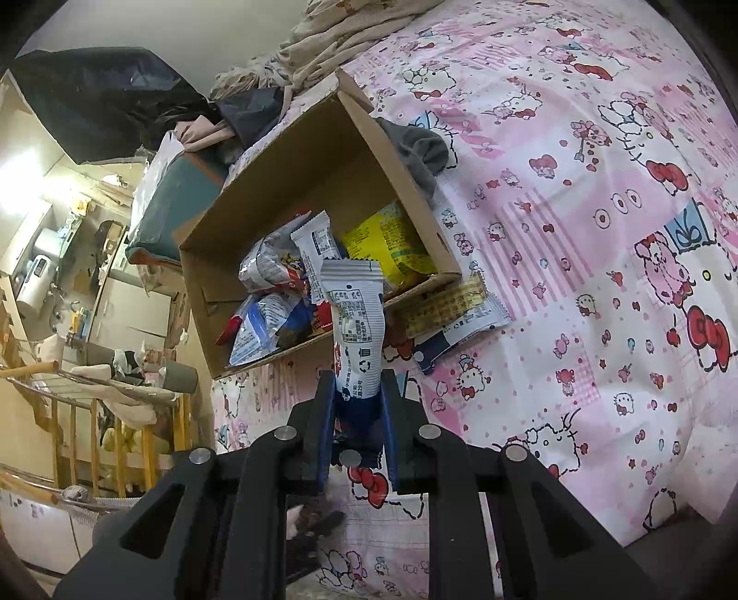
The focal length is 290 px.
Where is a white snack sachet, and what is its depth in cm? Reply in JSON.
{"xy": [354, 361], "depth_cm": 10.6}
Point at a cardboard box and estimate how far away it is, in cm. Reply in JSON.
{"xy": [334, 161], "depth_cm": 29.0}
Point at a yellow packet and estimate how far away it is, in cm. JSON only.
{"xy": [388, 238], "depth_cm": 23.3}
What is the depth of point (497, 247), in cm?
23.1
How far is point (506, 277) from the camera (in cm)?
22.1
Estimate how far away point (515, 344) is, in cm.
19.7
